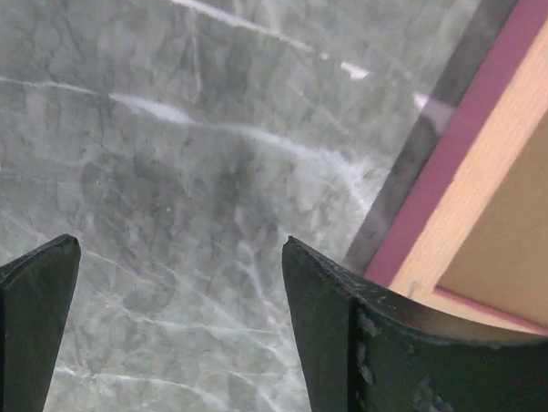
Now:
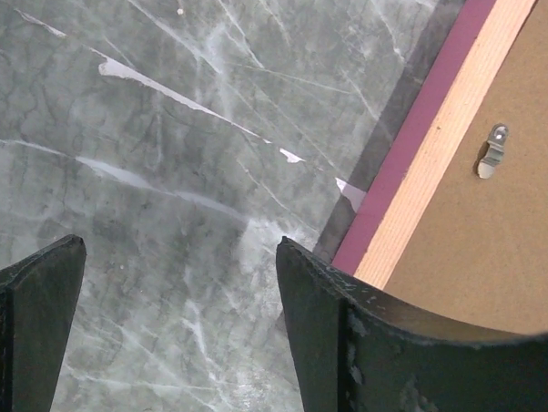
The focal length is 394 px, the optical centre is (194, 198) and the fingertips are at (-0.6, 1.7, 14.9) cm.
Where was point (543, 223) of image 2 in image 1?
out of view
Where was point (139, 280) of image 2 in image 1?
[188, 222]
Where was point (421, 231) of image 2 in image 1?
[531, 152]
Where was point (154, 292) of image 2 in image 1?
[204, 234]
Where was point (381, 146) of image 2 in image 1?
[478, 46]
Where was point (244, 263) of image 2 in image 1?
[302, 200]
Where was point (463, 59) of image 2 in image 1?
out of view
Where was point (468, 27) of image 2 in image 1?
out of view
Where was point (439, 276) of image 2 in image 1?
out of view
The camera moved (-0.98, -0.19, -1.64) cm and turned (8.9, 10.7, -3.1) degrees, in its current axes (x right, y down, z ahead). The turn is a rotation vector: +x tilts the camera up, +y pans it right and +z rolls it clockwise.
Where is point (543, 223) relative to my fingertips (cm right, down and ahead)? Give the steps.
Match in image 1: out of view, so can't triangulate
Depth ~ 17.9 cm
Right of the camera ~ 16.1 cm
Down from the camera ~ 1.2 cm
Offset = (right, down, depth) - fingertips = (16.1, 1.2, 17.9) - (-0.6, 1.7, 14.9) = (16.7, -0.5, 3.0) cm
Between the fingers? no
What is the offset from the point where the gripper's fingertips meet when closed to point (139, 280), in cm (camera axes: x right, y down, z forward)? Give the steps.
Match in image 1: (188, 222)
Lens distortion: small
With the camera's turn undone = (188, 222) rotated by (-8.9, -10.7, 3.1) degrees = (109, 283)
Parallax in x = 109 - 139 = -30 px
Pixels from centre = 109 - 194 = -85 px
Depth = (focal length * move right - pixels from centre * move ahead) / parallax = (394 * (-0.98) - (-85) * (-1.64)) / (-30) = (-386.12 - 139.4) / (-30) = -525.52 / (-30) = 17.5 cm
Right of the camera = (x - centre x) * depth / focal length = (139 - 194) * 17.5 / 394 = -2.4 cm
Down from the camera = (y - centre y) * depth / focal length = (280 - 198) * 17.5 / 394 = 3.6 cm
Offset = (right, down, depth) - fingertips = (-2.4, 3.6, 17.5) - (-0.6, 1.7, 14.9) = (-1.8, 1.9, 2.6) cm
Between the fingers? no
